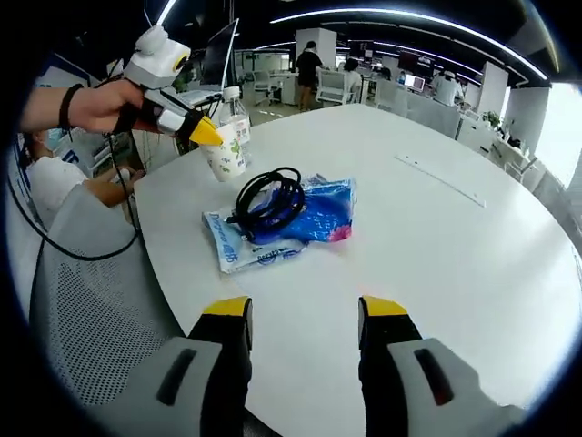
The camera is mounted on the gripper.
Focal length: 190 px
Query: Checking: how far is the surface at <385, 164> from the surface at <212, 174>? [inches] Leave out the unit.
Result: 16.0
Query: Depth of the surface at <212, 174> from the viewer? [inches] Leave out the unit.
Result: 15.3
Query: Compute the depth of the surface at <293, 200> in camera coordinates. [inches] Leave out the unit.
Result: 10.6
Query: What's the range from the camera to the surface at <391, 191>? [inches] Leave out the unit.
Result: 13.8
